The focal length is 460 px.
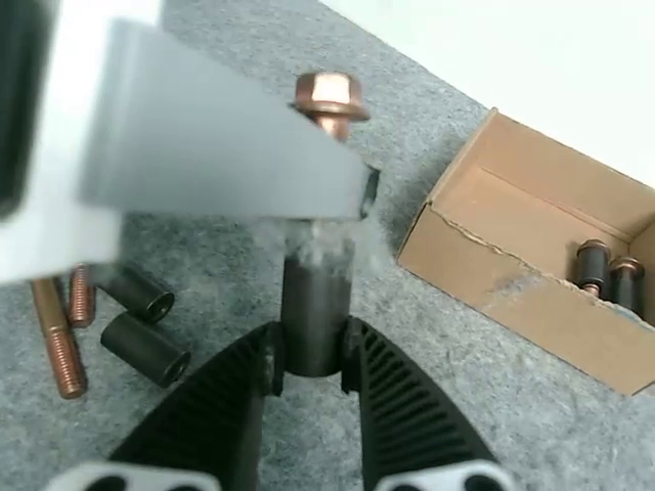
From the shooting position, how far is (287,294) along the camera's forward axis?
0.125 metres

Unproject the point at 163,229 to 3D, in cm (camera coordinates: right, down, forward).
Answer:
(-9.5, -0.9, 25.0)

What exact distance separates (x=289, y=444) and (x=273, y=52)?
1.166 ft

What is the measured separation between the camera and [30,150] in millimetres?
49

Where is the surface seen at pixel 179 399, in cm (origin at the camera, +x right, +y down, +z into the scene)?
(-3.2, 3.0, 9.1)

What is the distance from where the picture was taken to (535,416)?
229 mm

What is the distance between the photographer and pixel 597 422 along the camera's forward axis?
9.29 inches

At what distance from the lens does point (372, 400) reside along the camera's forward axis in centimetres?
9.7

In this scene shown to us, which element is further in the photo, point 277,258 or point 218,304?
point 277,258

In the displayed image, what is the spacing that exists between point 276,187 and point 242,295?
0.164 meters

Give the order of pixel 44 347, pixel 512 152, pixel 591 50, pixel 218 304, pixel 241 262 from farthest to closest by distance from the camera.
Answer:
pixel 591 50
pixel 512 152
pixel 241 262
pixel 218 304
pixel 44 347

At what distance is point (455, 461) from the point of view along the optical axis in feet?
0.260

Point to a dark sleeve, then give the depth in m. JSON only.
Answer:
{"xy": [310, 318], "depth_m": 0.121}

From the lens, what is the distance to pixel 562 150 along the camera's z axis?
340 mm

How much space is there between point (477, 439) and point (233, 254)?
0.619ft

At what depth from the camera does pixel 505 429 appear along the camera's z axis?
0.220 meters

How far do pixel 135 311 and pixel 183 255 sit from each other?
45 millimetres

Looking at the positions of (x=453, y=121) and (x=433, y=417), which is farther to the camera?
(x=453, y=121)
